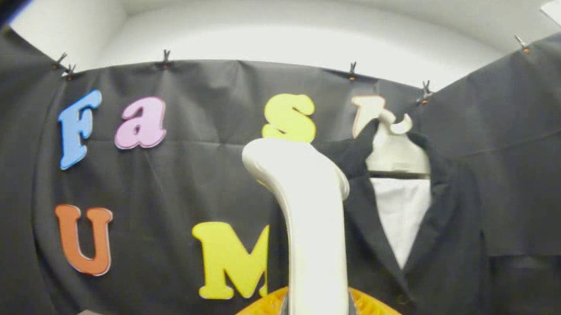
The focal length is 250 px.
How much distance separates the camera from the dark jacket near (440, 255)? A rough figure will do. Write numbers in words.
Thirty-two centimetres.
